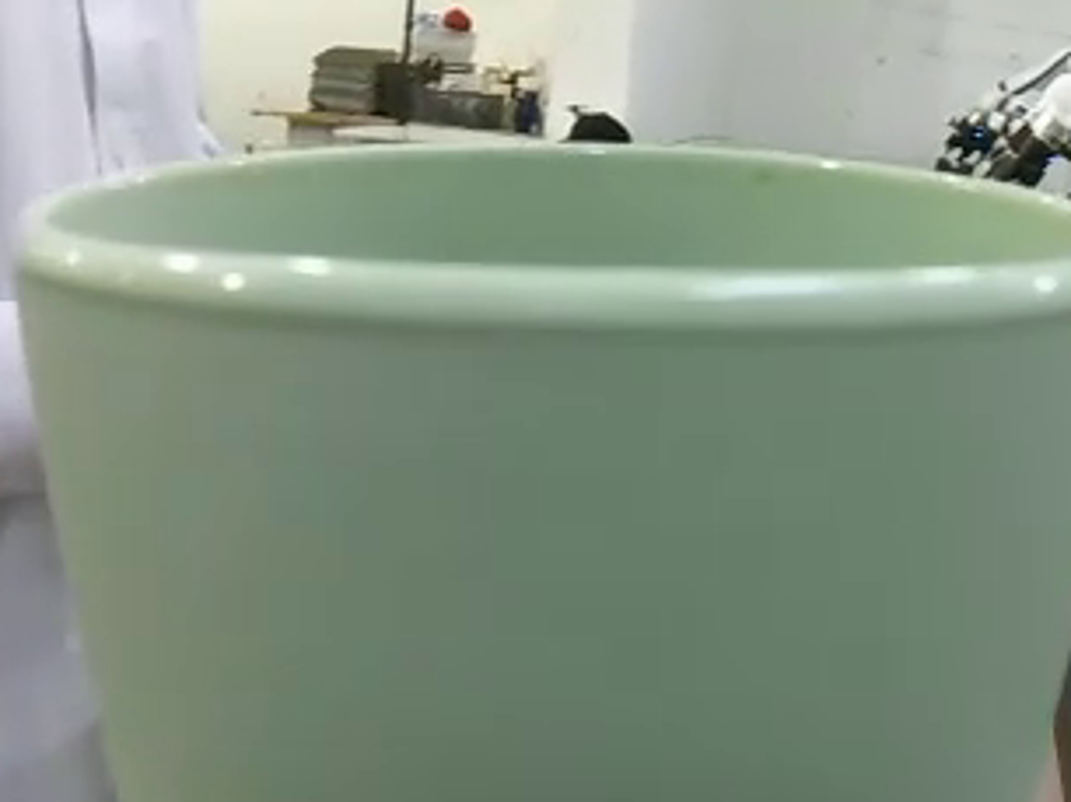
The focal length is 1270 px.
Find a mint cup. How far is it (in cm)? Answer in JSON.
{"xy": [589, 740], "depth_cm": 6.3}
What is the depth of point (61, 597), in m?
0.535
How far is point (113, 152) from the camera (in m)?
0.551
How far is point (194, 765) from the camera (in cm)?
7.1
